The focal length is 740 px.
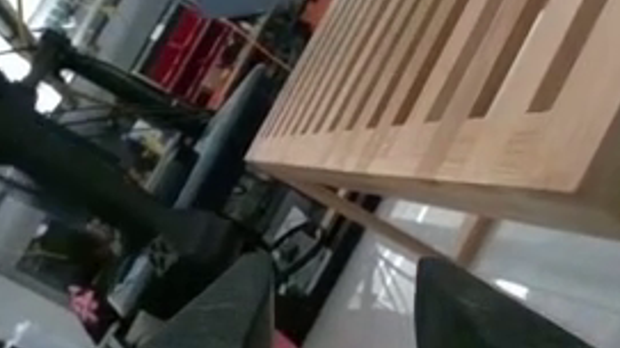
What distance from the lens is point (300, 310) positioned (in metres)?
0.758

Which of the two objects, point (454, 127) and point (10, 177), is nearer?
point (454, 127)

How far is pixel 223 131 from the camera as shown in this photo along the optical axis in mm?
1235

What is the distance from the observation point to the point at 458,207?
0.189 m

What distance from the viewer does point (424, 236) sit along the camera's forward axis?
2.038ft

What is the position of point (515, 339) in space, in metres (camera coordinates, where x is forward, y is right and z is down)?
(0.078, 0.021, 0.017)

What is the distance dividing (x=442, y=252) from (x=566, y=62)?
43.1 centimetres

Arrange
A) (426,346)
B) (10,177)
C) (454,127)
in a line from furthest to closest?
(10,177)
(454,127)
(426,346)

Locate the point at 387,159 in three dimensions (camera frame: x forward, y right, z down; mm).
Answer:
(215, 22, -4)

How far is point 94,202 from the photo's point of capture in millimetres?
703

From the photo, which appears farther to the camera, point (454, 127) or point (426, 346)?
point (454, 127)

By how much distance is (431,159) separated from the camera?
18.3cm

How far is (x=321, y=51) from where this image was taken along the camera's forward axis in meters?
0.432

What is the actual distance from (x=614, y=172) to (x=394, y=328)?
18.85 inches

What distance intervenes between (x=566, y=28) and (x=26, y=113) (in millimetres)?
612

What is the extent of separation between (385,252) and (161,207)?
0.227m

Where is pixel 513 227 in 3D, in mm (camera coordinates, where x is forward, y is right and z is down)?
(500, 134, 36)

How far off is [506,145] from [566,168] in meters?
0.026

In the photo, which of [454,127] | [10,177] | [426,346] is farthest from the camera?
[10,177]

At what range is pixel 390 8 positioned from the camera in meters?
0.318

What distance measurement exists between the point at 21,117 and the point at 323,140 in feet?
1.498

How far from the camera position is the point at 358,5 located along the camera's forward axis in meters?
0.395
